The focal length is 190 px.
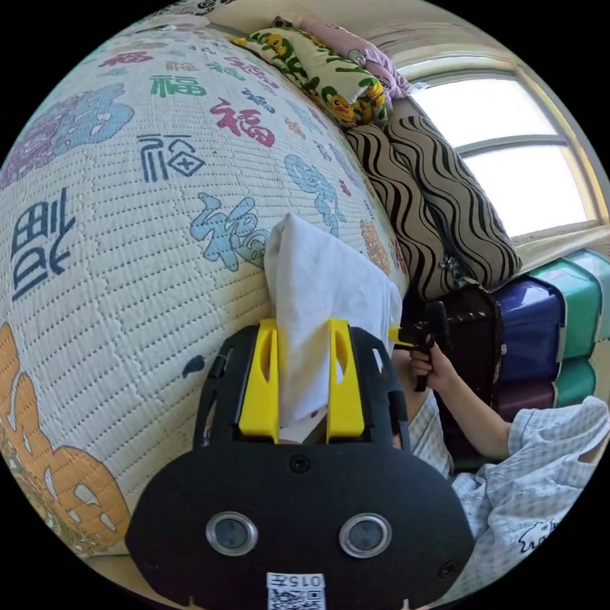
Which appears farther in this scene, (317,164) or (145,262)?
(317,164)

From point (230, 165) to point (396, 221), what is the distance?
33.71 inches

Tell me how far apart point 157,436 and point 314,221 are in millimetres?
279

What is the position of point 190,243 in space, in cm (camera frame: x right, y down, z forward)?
(-8.3, -4.6, 12.0)

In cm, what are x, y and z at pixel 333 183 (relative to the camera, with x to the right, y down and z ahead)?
(5.9, -25.8, 35.1)

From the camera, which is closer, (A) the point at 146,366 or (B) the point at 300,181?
(A) the point at 146,366

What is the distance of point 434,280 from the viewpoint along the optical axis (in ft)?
2.573

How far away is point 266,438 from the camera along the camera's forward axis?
58mm

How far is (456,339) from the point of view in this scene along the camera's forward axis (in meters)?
0.544

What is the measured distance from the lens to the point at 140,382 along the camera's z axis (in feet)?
0.248

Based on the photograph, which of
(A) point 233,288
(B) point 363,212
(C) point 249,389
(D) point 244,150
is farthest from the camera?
(B) point 363,212

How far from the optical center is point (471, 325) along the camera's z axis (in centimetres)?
51.1

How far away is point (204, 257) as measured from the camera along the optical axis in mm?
126

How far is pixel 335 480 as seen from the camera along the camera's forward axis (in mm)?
38

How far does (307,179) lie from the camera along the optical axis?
0.879 ft

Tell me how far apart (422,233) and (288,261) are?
898mm

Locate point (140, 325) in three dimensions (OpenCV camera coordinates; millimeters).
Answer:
(-96, 11, 85)

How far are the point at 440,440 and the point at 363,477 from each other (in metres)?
0.453

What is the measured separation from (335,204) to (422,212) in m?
0.705

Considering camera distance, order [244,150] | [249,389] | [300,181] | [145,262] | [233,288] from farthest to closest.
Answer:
[300,181] > [244,150] > [233,288] > [145,262] > [249,389]

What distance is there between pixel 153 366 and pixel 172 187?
0.133m

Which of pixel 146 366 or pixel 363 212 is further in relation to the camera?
pixel 363 212

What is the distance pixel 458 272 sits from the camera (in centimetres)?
76.7
